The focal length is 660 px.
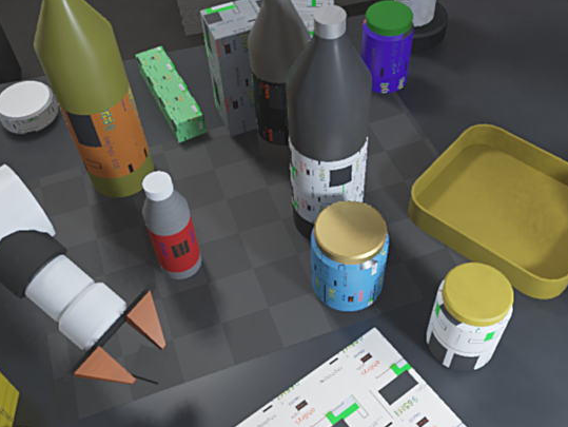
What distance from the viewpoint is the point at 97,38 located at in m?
0.710

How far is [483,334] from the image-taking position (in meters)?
0.646

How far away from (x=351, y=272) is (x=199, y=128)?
14.36 inches

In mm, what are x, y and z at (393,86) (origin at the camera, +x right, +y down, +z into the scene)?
(163, -188, 975)

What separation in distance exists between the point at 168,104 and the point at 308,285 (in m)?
0.346

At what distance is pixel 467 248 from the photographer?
0.794m

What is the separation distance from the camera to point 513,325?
750 millimetres

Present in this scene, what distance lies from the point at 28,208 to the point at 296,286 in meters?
0.325

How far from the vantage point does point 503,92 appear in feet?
3.220

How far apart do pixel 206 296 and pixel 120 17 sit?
2166mm

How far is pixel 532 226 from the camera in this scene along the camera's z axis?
828 millimetres

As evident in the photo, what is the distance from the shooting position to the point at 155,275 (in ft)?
2.661

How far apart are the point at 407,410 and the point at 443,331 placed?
9.5cm

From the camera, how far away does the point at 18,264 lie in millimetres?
604

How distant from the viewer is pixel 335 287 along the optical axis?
72.7cm

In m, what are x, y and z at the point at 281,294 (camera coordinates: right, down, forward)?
(-0.003, 0.097, 0.787)

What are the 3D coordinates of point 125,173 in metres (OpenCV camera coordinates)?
(-0.207, -0.052, 0.858)
